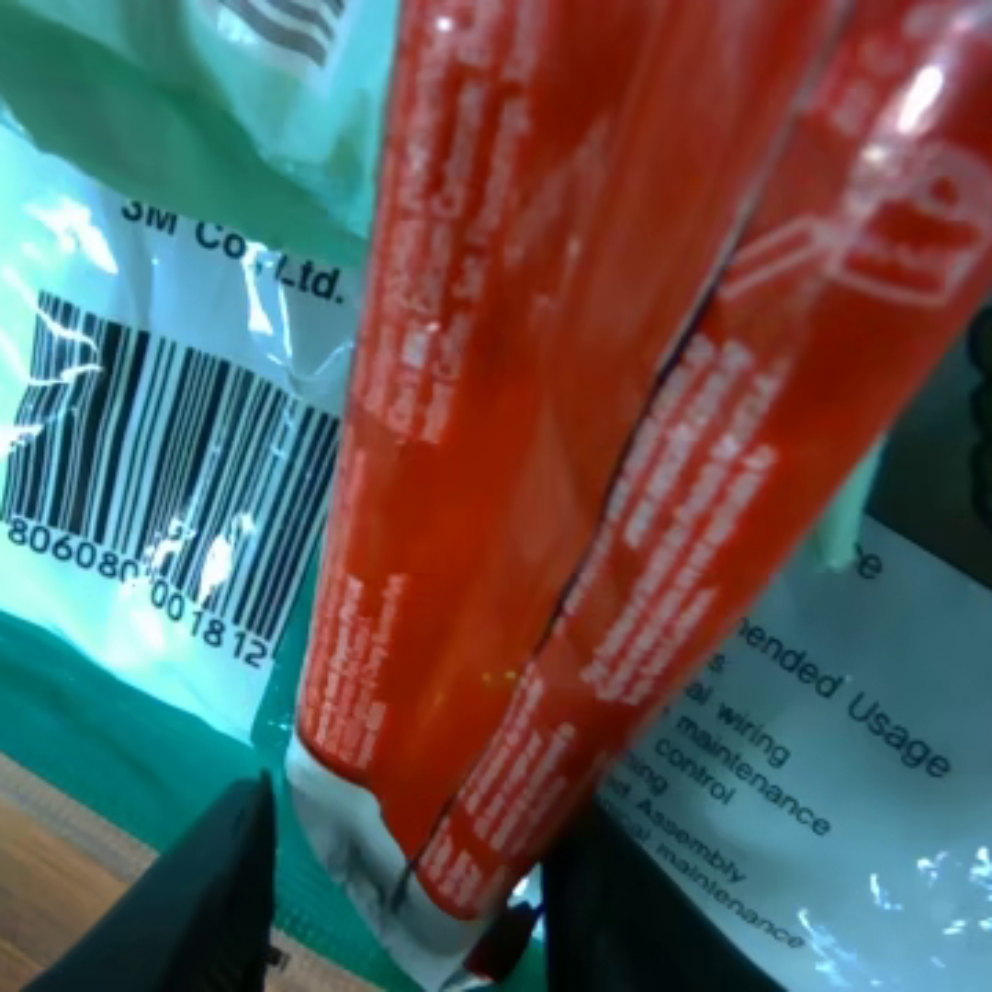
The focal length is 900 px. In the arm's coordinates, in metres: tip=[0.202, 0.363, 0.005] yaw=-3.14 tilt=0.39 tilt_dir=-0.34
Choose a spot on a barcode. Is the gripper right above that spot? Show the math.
Barcode: at (174, 458)
Spot straight below the gripper: (405, 822)
Error right in the image ≈ -0.027 m
Error up in the image ≈ 0.036 m
Image right, in the arm's axes = (cos(yaw), sin(yaw)) = (cos(-3.14), sin(-3.14)) = (-1.000, -0.002)
Image up, in the arm's axes = (-sin(yaw), cos(yaw)) = (0.002, -1.000)
Move = error right × image right + error up × image up = -0.027 × (-1.000, -0.002) + 0.036 × (0.002, -1.000) = (0.027, -0.036) m
New position = tip + move = (0.202, 0.363) + (0.027, -0.036) = (0.229, 0.327) m
Length of the move = √(0.027² + (-0.036)²) = 0.045 m
Lined up (within 0.02 m)? 0.045 ≥ 0.02, so no
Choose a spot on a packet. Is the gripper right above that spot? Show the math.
Packet: at (500, 662)
Spot straight below the gripper: (405, 822)
Error right in the image ≈ 0.016 m
Error up in the image ≈ 0.033 m
Image right, in the arm's axes = (cos(yaw), sin(yaw)) = (cos(-3.14), sin(-3.14)) = (-1.000, -0.002)
Image up, in the arm's axes = (-sin(yaw), cos(yaw)) = (0.002, -1.000)
Move = error right × image right + error up × image up = 0.016 × (-1.000, -0.002) + 0.033 × (0.002, -1.000) = (-0.016, -0.033) m
New position = tip + move = (0.202, 0.363) + (-0.016, -0.033) = (0.186, 0.330) m
Length of the move = √((-0.016)² + (-0.033)²) = 0.037 m
Lined up (within 0.02 m)? 0.037 ≥ 0.02, so no
